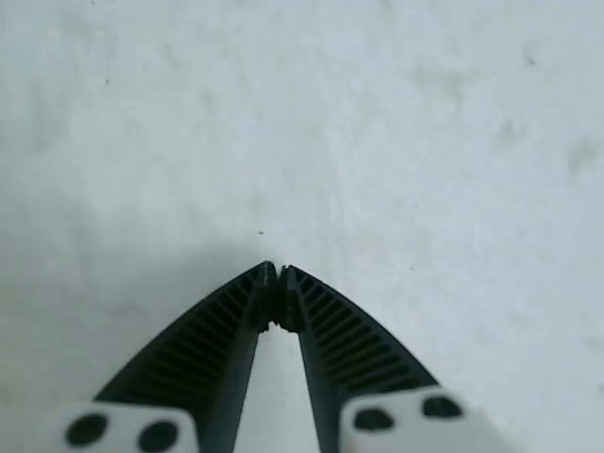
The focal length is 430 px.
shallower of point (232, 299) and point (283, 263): point (232, 299)
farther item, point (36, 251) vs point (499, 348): point (499, 348)
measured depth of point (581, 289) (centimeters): 15
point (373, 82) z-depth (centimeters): 14
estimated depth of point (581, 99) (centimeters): 15
